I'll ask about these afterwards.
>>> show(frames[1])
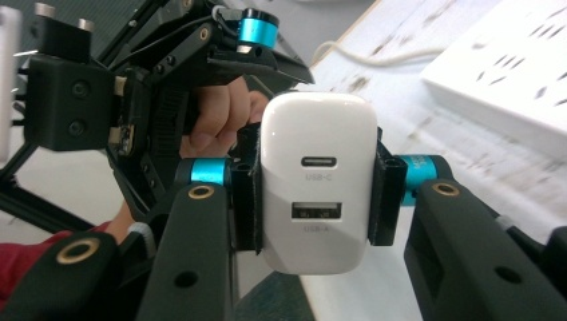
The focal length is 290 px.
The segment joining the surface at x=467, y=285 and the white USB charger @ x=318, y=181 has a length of 48 millimeters.
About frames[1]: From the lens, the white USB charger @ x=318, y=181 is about 92 millimeters away.
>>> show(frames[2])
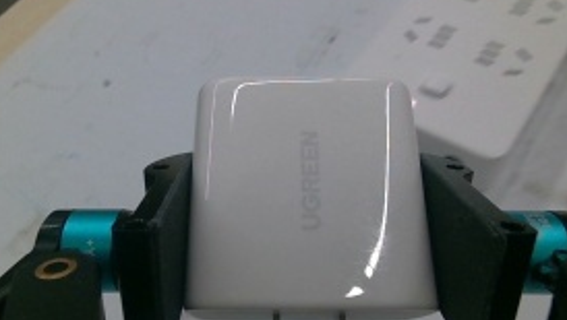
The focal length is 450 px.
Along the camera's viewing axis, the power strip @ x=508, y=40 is 237 millimeters out.
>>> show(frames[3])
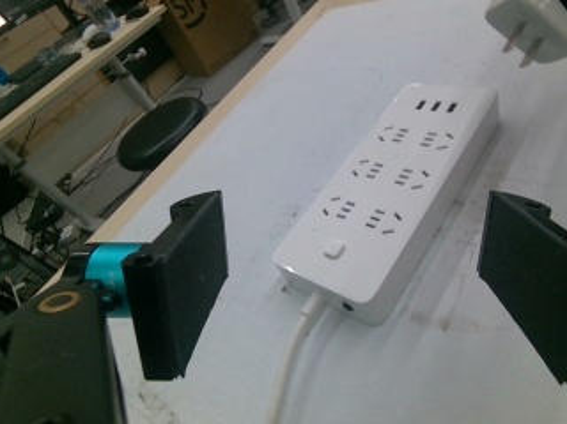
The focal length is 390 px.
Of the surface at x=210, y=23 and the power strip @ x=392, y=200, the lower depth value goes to the power strip @ x=392, y=200.
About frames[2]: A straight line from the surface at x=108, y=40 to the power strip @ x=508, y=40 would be 253 millimeters long.
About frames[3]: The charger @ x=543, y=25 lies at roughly 230 millimeters from the camera.
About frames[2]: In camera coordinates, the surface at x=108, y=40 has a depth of 318 millimeters.
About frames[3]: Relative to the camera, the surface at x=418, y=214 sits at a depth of 248 millimeters.
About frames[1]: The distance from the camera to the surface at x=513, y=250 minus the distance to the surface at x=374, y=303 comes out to -119 millimeters.
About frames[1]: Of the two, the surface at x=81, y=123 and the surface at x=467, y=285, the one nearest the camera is the surface at x=467, y=285.
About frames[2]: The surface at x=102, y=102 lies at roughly 285 millimeters from the camera.
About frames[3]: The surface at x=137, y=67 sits 2464 millimeters from the camera.
